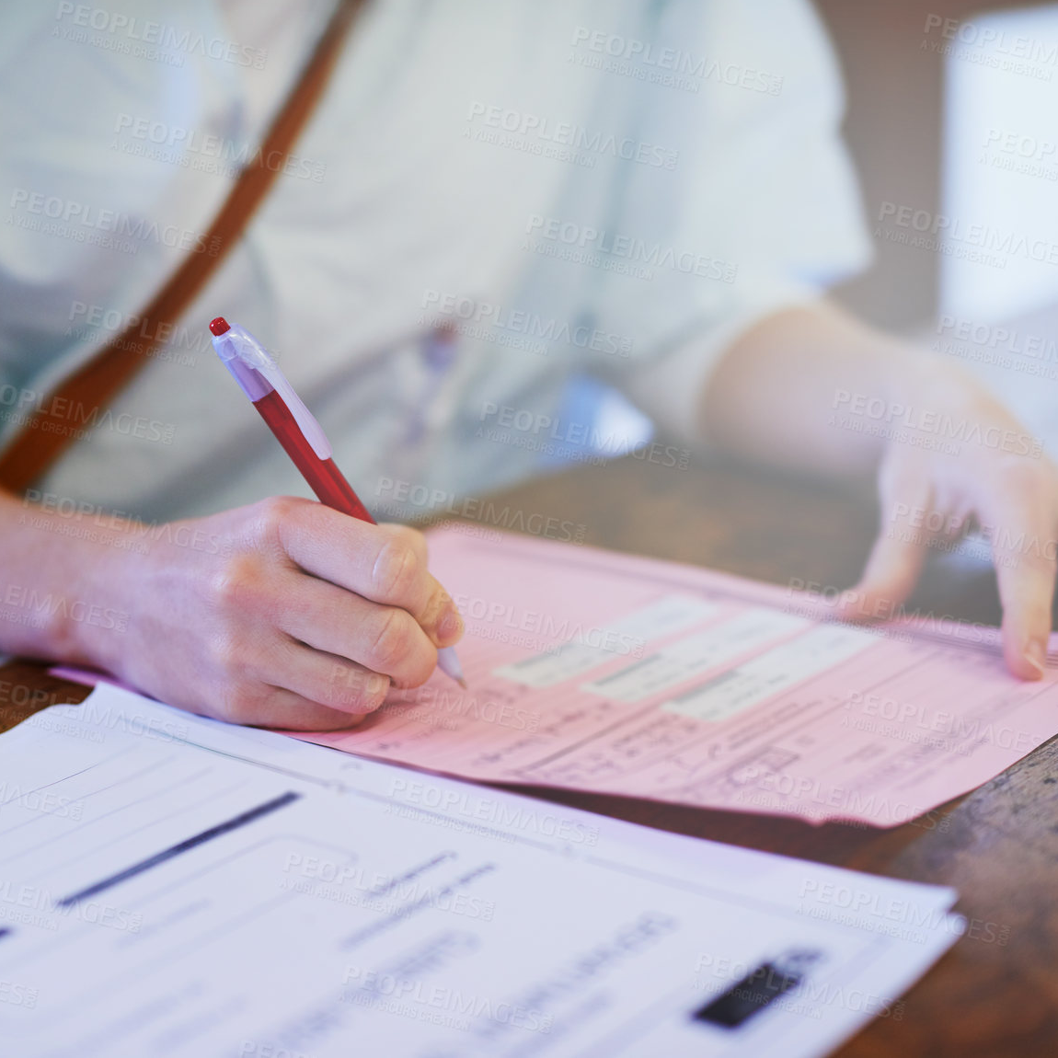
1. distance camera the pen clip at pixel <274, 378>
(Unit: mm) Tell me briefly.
The camera is 472 millimeters from the pen clip at pixel <274, 378>.
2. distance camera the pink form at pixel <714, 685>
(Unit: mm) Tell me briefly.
The camera is 491 millimeters from the pink form at pixel <714, 685>.
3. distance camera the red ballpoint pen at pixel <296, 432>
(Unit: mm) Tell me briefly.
The camera is 477 millimeters from the red ballpoint pen at pixel <296, 432>.
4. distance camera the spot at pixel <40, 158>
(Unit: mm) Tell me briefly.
The camera is 640 millimeters from the spot at pixel <40, 158>.
